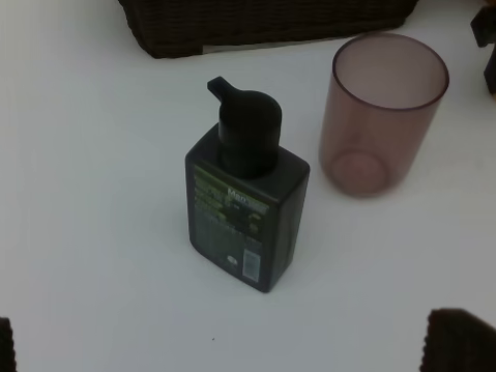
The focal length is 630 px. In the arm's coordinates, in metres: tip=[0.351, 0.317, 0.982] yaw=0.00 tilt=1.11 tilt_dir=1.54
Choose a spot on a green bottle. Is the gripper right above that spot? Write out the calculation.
Green bottle: at (246, 202)
Going straight down, the gripper lands: below the picture
Offset right in the picture ≈ 0.031 m
Offset up in the picture ≈ 0.148 m
Picture right, in the arm's axes = (cos(yaw), sin(yaw)) = (cos(0.00), sin(0.00)) = (1.000, 0.000)
Picture up, in the arm's axes = (-sin(yaw), cos(yaw)) = (0.000, 1.000)
Move = offset right * picture right + offset up * picture up = 0.031 * (1.000, 0.000) + 0.148 * (0.000, 1.000) = (0.031, 0.148) m
New position = tip + move = (0.351, 0.317) + (0.031, 0.148) = (0.382, 0.465) m
Length of the move = sqrt(0.031^2 + 0.148^2) = 0.151 m
Lined up (within 0.02 m)? 0.151 >= 0.02, so no
